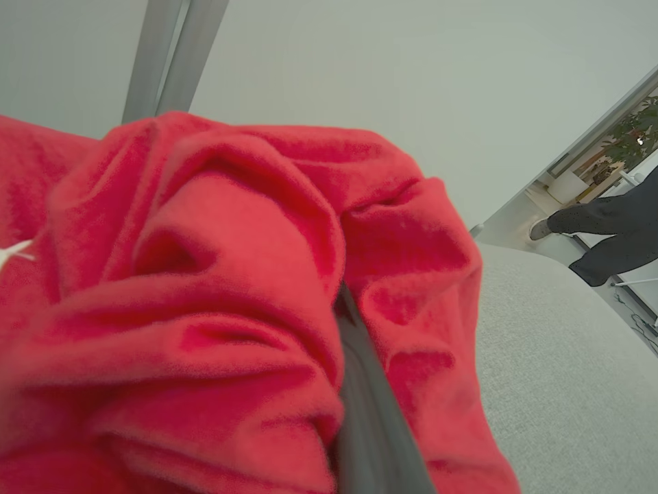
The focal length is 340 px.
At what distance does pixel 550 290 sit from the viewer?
568mm

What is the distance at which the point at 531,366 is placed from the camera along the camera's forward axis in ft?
1.102

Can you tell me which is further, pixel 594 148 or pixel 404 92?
pixel 594 148

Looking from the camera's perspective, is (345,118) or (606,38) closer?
(345,118)

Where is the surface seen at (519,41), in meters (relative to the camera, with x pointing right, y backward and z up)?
(0.337, -0.600, 0.363)

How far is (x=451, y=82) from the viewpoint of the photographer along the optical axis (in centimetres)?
60.9

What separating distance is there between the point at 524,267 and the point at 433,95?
338mm

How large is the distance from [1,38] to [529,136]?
0.987 metres

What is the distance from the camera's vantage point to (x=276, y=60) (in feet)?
1.477

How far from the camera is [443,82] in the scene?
60.2 cm

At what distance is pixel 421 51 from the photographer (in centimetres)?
53.5

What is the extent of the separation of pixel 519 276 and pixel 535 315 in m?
0.101

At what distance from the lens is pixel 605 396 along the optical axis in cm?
38.6

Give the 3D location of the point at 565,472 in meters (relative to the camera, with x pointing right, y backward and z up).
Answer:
(0.177, -0.254, -0.168)

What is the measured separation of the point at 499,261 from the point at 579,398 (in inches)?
8.79

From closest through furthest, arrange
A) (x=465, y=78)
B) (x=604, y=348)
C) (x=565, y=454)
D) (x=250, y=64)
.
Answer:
(x=565, y=454) < (x=250, y=64) < (x=604, y=348) < (x=465, y=78)

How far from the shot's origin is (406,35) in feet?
1.649
